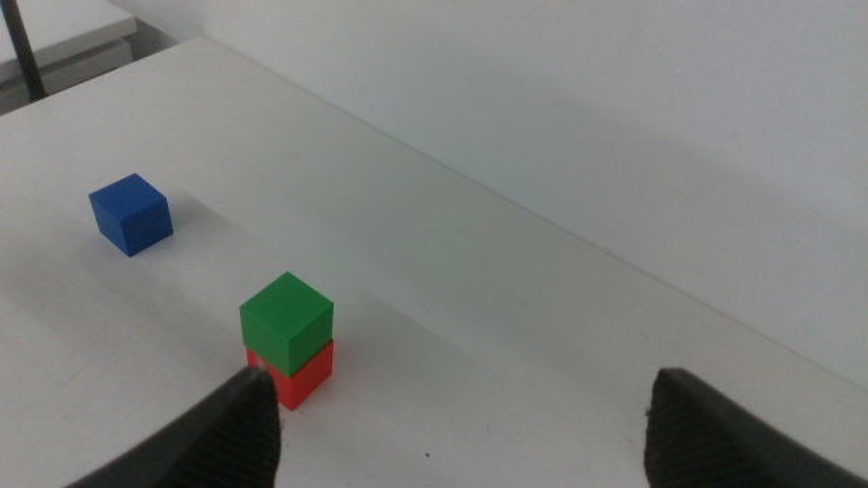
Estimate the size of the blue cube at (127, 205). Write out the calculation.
Actual size ≈ 6.8 cm
Edge pixels: (116, 182), (148, 246)
Size in the image = √((148 - 116)² + (246 - 182)²) = 72 px
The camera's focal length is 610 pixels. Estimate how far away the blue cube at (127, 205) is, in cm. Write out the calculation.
Depth = focal length · actual size / size in the image = 610 · 6.8 / 72 = 57.6 cm
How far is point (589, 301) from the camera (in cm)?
66.8
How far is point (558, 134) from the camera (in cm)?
68.0
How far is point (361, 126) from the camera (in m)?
0.82
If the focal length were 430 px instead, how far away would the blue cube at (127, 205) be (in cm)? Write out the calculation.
Depth = focal length · actual size / size in the image = 430 · 6.8 / 72 = 40.6 cm
